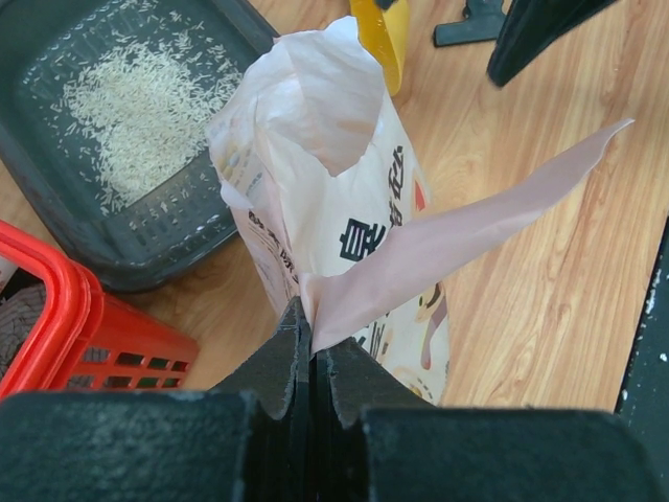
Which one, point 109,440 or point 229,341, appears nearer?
point 109,440

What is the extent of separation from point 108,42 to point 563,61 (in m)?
0.480

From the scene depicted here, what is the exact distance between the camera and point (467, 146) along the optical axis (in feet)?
1.411

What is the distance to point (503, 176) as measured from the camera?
41.9cm

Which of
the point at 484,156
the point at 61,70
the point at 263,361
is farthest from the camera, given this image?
the point at 61,70

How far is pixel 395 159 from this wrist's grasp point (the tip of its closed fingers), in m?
0.111

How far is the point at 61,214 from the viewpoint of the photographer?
0.356m

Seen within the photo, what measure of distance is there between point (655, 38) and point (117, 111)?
21.25 inches

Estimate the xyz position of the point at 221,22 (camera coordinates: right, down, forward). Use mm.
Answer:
(-123, -247, 484)

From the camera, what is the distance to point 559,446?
0.032 meters

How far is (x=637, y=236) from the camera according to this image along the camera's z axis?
395 mm

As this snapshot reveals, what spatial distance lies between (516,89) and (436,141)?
0.094 meters

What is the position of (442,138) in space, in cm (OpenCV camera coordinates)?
(10.2, -10.7, 43.5)

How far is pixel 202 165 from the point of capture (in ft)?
1.224

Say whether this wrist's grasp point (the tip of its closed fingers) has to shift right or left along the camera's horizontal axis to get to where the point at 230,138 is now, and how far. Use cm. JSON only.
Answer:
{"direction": "left", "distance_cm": 4.3}

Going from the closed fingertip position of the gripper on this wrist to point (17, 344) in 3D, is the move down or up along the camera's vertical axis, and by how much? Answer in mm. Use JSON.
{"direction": "down", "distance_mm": 45}

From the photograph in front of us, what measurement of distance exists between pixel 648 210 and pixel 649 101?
4.20 inches

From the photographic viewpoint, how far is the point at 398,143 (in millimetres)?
233

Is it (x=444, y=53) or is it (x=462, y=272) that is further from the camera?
(x=444, y=53)

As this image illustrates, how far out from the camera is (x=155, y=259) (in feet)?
1.156

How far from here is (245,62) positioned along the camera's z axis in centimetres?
46.9

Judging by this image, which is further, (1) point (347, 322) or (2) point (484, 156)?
(2) point (484, 156)

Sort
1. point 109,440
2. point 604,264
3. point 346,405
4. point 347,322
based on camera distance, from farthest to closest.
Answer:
point 604,264, point 347,322, point 346,405, point 109,440

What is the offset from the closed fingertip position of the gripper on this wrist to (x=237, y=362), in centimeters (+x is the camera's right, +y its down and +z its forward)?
(-8.0, 8.1, 25.1)

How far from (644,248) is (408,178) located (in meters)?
0.267

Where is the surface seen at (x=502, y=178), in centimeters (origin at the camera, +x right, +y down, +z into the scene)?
(15.3, -6.6, 41.9)

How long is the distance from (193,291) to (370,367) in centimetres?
35.8
